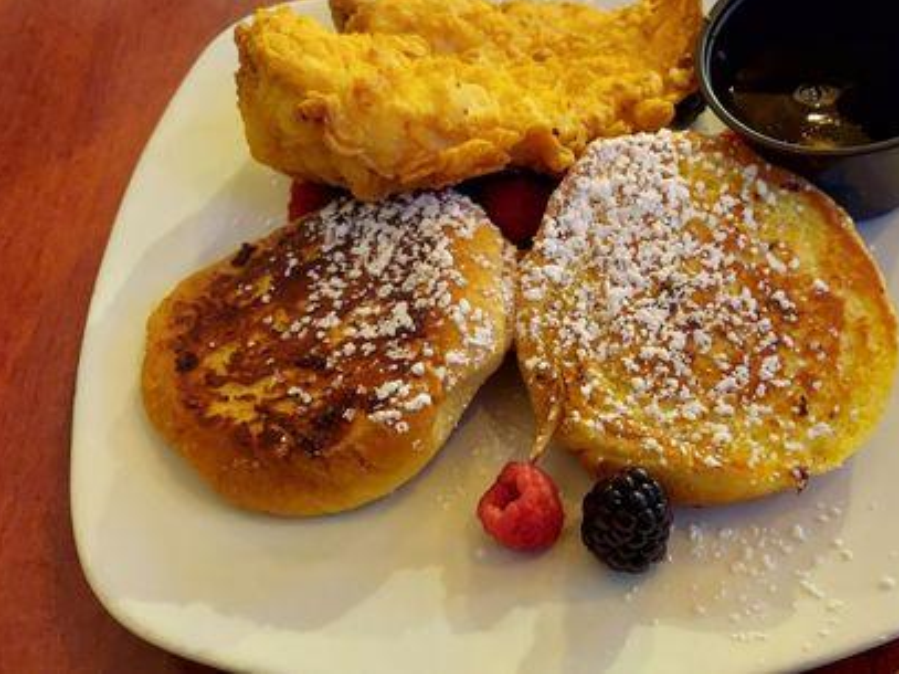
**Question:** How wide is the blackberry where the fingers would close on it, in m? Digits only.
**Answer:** 0.023

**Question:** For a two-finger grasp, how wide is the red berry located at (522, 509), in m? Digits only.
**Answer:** 0.020

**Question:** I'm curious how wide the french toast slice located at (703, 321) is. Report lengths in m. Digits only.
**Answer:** 0.096

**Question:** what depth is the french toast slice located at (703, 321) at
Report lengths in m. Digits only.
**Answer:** 0.398

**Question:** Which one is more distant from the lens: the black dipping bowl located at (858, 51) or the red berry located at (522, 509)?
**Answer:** black dipping bowl

